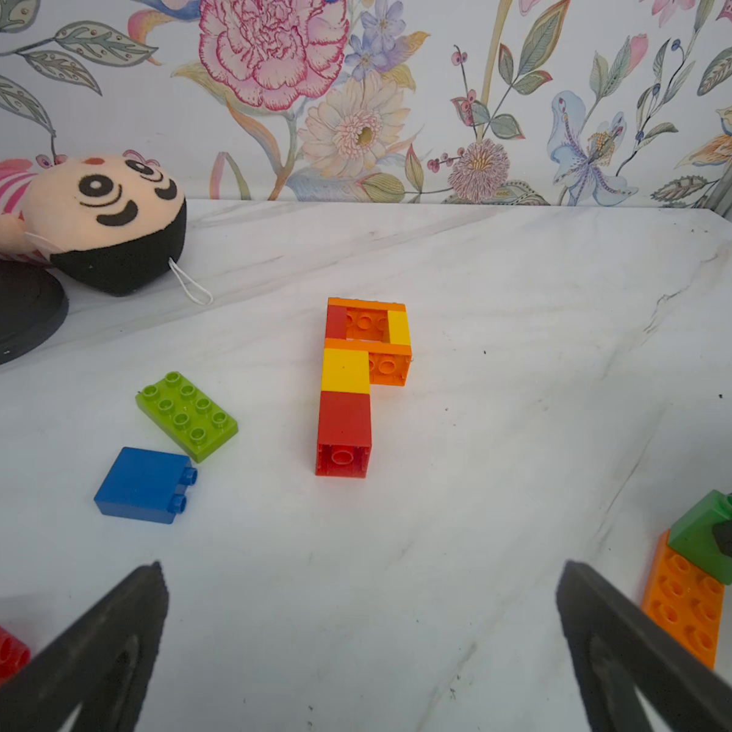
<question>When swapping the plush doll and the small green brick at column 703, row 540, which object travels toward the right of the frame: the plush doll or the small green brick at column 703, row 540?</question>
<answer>the plush doll</answer>
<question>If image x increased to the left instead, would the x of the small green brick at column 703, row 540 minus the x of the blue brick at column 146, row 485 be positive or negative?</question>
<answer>negative</answer>
